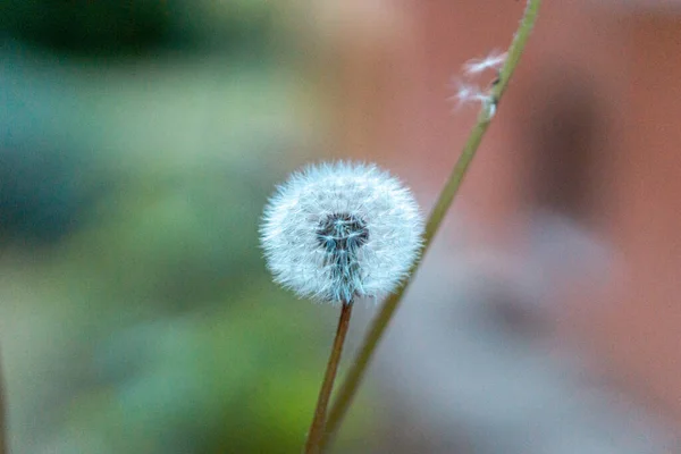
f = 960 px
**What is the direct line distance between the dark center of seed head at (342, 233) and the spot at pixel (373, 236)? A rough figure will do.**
8mm

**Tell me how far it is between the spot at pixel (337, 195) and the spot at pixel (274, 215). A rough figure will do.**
18mm

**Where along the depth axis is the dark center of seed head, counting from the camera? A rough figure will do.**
244mm

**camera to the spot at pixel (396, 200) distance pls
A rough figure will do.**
250mm

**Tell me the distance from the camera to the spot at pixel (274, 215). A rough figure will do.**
255mm

